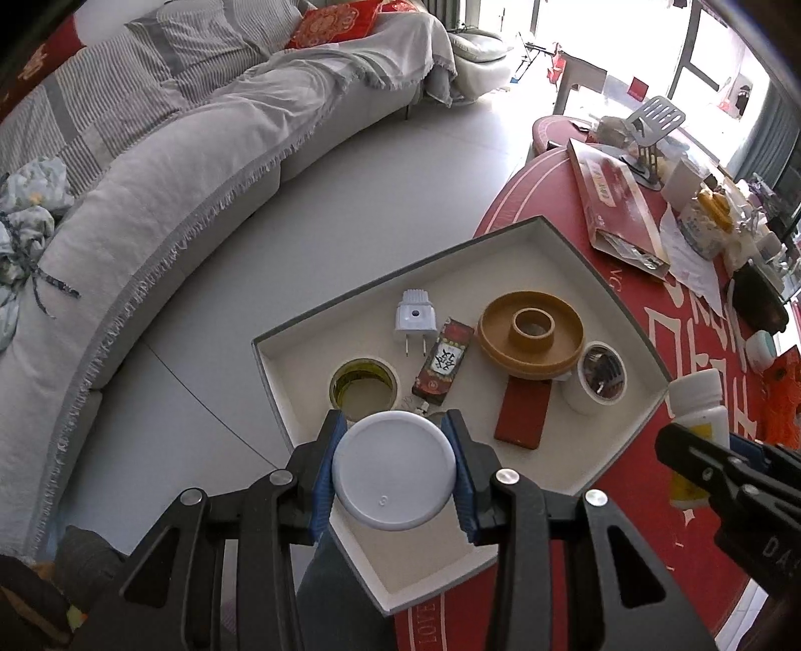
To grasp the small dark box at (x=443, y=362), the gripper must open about 2.3cm.
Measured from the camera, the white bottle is 8.6cm away.
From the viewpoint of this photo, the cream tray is 23.8cm away.
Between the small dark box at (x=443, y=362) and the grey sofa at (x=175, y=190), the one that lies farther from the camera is the grey sofa.
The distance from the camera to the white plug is 22.6cm.
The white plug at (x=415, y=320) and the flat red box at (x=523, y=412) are 10.4cm apart.
